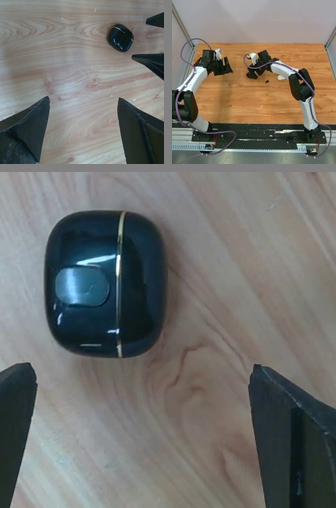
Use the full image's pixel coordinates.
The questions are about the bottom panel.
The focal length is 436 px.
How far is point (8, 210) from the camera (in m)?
0.174
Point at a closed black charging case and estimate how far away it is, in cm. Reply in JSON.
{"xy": [105, 283], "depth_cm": 14.9}
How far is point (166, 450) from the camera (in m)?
0.180
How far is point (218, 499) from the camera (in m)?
0.181
